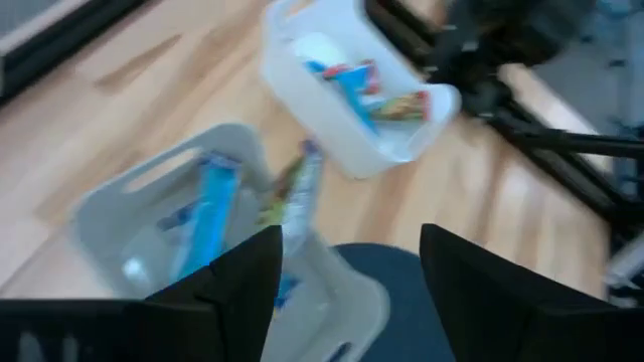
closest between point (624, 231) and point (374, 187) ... point (374, 187)
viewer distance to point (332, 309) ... 0.305 m
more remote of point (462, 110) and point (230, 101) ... point (462, 110)
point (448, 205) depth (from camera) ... 0.417 m
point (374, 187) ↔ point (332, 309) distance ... 0.145 m
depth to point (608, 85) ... 2.386 m
